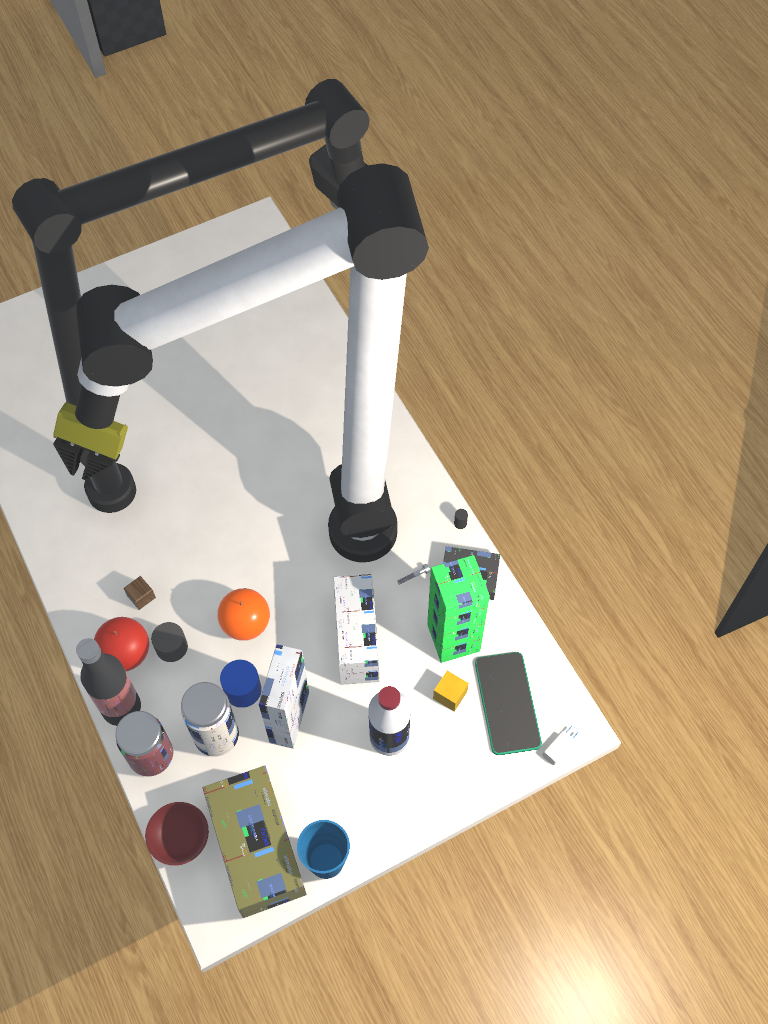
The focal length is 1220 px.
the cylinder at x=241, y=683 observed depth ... 1.79m.
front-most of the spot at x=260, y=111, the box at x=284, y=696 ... The box at x=284, y=696.
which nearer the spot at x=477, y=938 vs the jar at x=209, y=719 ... The jar at x=209, y=719.
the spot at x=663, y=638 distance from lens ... 2.54m.
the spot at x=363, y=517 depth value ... 1.82m.
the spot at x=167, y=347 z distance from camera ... 2.14m.
